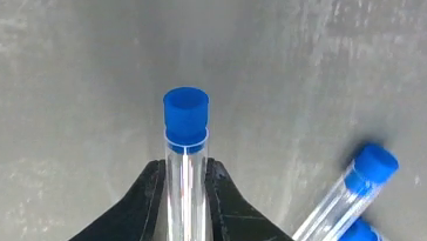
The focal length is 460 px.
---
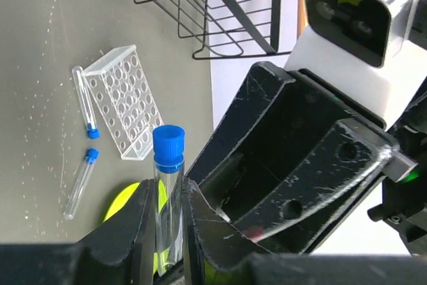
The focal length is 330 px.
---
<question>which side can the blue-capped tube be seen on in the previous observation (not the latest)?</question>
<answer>right</answer>
